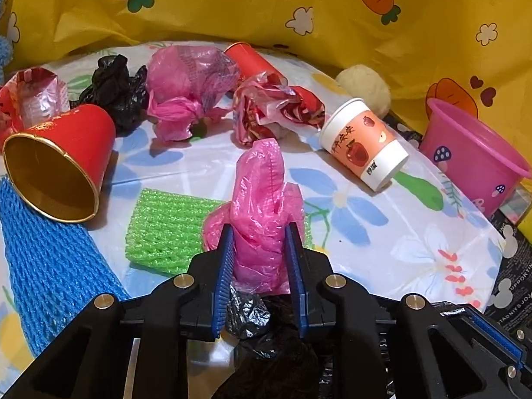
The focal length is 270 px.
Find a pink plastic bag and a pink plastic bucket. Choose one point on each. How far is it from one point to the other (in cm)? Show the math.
Pink plastic bag: pixel (264, 202), depth ~ 12.0 cm
Pink plastic bucket: pixel (474, 156), depth ~ 27.8 cm
Gap across the image ~ 29.9 cm
Depth gap = 27.8 - 12.0 = 15.8 cm
Distance = sqrt(gap across the image**2 + depth gap**2) = sqrt(29.9**2 + 15.8**2) = 33.8 cm
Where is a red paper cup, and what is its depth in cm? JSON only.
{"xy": [57, 162], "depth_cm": 16.5}
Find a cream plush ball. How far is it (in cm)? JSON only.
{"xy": [360, 81], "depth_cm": 51.0}
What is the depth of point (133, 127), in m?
0.260
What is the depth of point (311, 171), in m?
0.264
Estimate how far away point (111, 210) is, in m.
0.174
